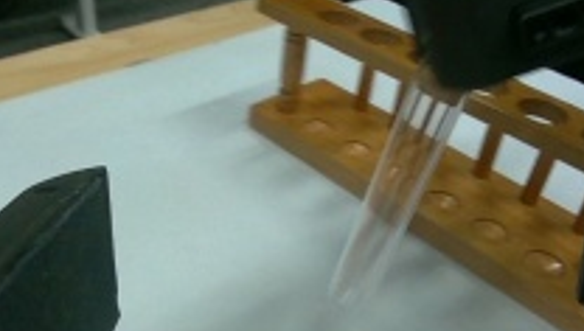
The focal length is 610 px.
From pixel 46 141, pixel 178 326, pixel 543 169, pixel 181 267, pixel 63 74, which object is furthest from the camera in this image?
pixel 63 74

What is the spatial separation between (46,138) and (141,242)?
10.9 cm

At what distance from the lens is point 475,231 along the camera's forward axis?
1.000 feet

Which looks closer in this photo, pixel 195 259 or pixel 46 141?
pixel 195 259

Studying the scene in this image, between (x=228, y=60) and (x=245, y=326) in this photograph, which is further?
(x=228, y=60)

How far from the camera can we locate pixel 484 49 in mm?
129

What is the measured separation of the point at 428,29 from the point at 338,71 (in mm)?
337

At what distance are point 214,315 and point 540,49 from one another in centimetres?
18.5

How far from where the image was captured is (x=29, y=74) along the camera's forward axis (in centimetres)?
45.8

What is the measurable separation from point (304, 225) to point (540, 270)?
117 mm

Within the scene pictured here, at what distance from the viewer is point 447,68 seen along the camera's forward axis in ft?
0.437

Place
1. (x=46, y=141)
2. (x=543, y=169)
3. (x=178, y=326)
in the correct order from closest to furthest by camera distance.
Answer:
1. (x=178, y=326)
2. (x=543, y=169)
3. (x=46, y=141)

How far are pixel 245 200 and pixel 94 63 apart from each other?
0.223 meters

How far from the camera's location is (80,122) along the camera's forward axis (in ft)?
1.234

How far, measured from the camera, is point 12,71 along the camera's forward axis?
1.503 ft

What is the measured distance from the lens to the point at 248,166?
1.167ft

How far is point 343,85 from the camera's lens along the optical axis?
1.472ft

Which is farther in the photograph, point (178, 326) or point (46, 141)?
point (46, 141)

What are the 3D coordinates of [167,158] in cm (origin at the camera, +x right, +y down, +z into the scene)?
(-7.3, -0.4, 35.5)

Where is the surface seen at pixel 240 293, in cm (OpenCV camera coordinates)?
(-2.4, 5.8, 27.6)

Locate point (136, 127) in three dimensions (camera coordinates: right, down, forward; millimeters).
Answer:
(-97, -23, 378)

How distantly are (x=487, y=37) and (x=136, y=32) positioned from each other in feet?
1.493

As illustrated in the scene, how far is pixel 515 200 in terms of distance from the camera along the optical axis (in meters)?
0.330
